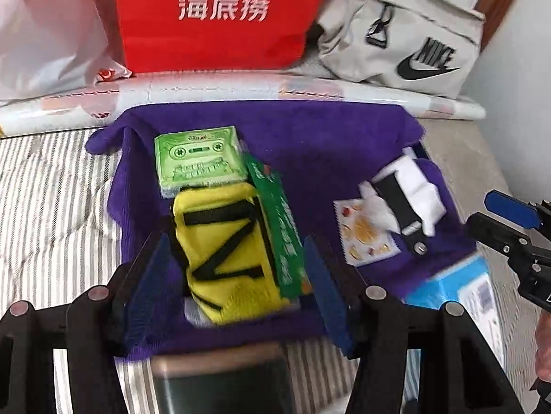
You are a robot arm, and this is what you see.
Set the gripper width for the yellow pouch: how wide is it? roughly 61 millimetres
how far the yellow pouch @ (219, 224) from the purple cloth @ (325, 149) roughly 150 millimetres
